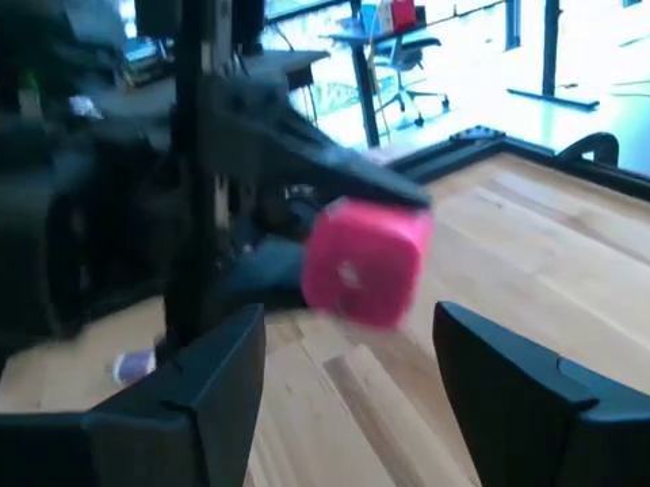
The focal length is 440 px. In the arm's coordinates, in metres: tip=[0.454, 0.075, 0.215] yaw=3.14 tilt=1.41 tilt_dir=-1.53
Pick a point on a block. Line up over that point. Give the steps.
Block: at (364, 260)
Where the gripper would land: below the image
Error right in the image ≈ 0.004 m
Error up in the image ≈ 0.027 m
Image right, in the arm's axes = (cos(yaw), sin(yaw)) = (cos(3.14), sin(3.14)) = (-1.000, 0.002)
Image up, in the arm's axes = (-sin(yaw), cos(yaw)) = (-0.002, -1.000)
Move = error right × image right + error up × image up = 0.004 × (-1.000, 0.002) + 0.027 × (-0.002, -1.000) = (-0.004, -0.027) m
New position = tip + move = (0.454, 0.075) + (-0.004, -0.027) = (0.450, 0.048) m
Length of the move = √((-0.004)² + (-0.027)²) = 0.027 m
Already lined up (within 0.02 m)? 0.027 ≥ 0.02, so no
